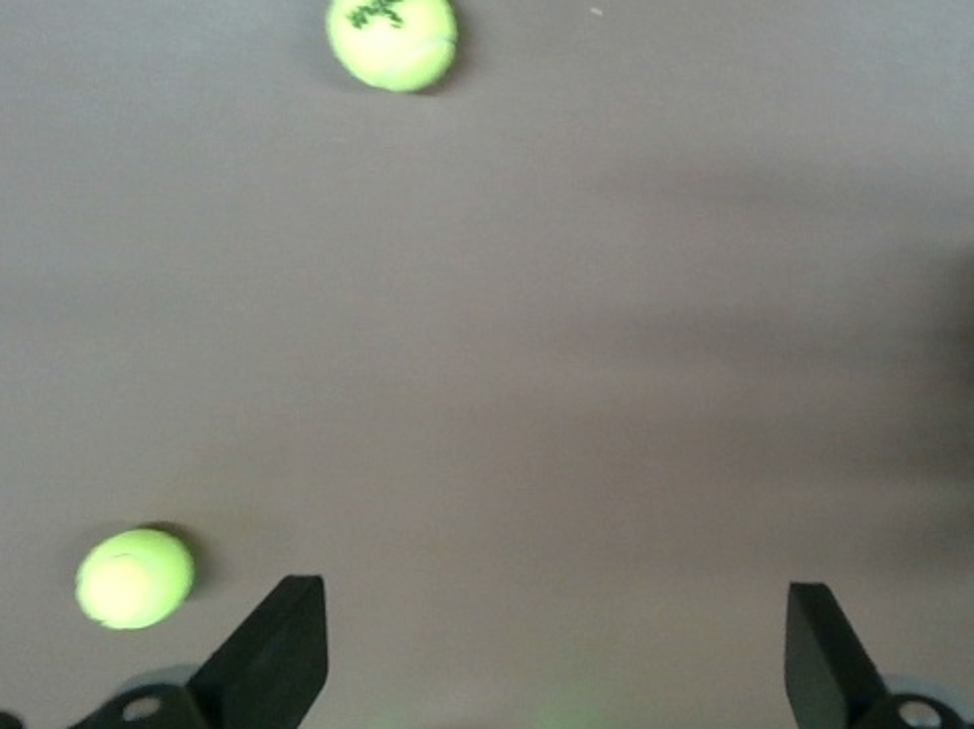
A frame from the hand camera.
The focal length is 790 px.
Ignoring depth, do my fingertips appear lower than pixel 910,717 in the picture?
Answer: No.
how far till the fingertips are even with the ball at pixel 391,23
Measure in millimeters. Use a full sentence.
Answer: The remaining forward travel before the fingers are even with the ball at pixel 391,23 is 282 millimeters.
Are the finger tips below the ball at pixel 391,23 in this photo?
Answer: Yes.
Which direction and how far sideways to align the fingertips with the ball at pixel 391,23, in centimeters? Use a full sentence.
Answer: Lining my fingers up with the ball at pixel 391,23 takes a sideways move of 10.8 centimeters left.
